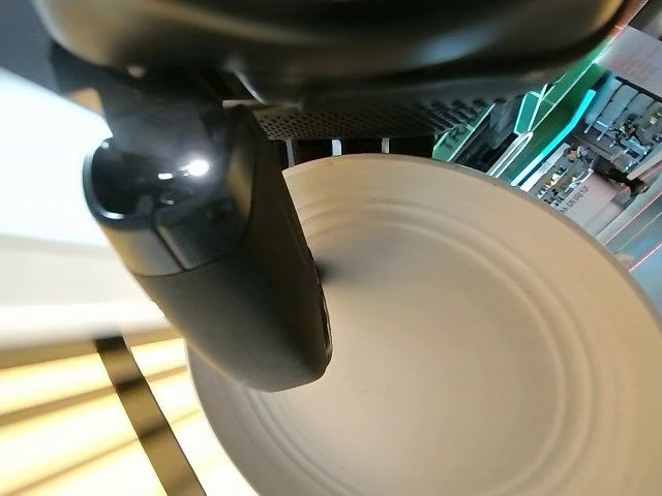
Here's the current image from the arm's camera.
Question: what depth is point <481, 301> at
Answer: Around 100 mm

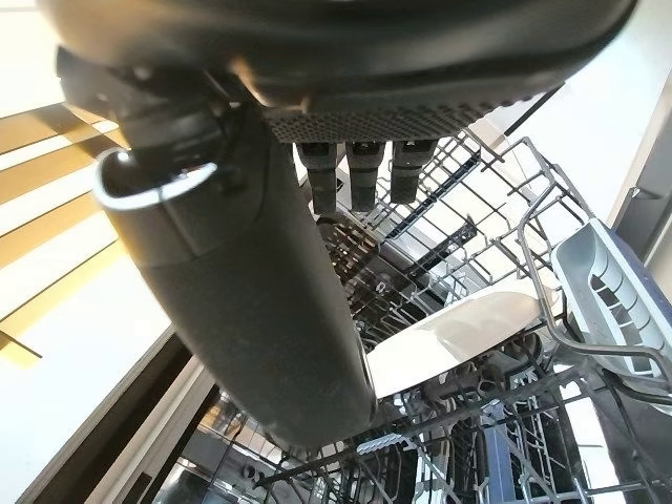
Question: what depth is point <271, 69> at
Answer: Around 49 mm

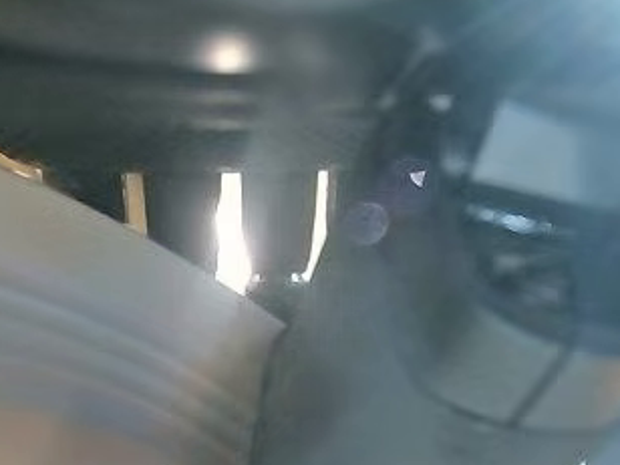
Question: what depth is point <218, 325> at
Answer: Around 90 mm

